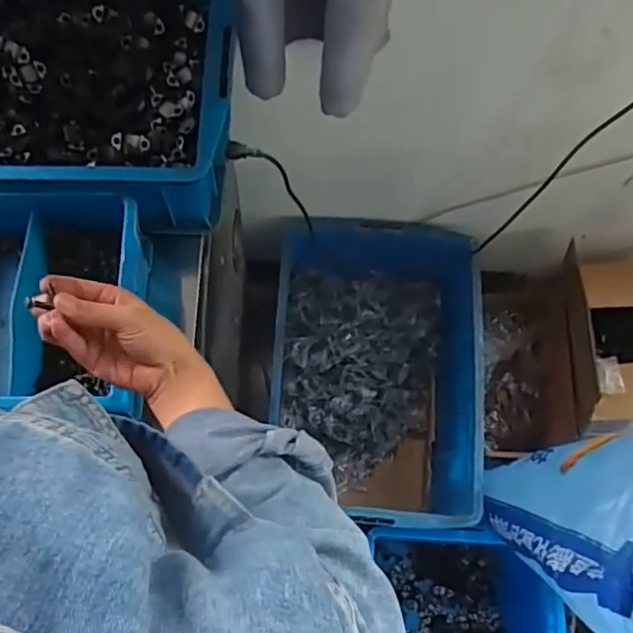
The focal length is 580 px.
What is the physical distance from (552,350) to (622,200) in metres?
0.381

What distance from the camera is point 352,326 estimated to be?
151.8 cm

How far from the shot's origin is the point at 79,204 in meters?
0.603

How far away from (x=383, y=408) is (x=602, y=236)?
652 millimetres

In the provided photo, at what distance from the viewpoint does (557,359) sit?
4.823ft

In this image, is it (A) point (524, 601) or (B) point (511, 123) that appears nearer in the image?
(B) point (511, 123)

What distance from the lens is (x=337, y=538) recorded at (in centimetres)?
36.9

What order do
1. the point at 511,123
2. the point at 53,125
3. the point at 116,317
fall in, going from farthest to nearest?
the point at 511,123 > the point at 53,125 > the point at 116,317

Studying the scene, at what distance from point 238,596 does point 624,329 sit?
145.3 centimetres

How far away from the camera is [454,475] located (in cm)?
128.5

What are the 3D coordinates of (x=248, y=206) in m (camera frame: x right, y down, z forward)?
(-0.152, -0.230, 1.271)

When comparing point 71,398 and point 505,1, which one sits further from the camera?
point 505,1

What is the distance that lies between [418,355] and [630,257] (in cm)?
55.0

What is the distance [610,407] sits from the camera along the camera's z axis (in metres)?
1.314

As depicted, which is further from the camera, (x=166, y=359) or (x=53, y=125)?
(x=53, y=125)

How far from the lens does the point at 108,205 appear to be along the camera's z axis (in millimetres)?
608

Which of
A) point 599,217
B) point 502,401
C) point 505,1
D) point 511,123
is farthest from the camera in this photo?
point 502,401

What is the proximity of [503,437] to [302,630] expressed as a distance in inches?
53.44

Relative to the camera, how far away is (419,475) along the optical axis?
152.4cm

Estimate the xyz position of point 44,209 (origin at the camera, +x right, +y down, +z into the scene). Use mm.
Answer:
(-288, -111, 603)

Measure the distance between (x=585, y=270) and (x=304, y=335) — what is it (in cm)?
70.3

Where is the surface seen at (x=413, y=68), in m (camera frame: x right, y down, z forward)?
(0.144, -0.376, 0.961)

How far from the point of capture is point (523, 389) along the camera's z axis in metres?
1.502
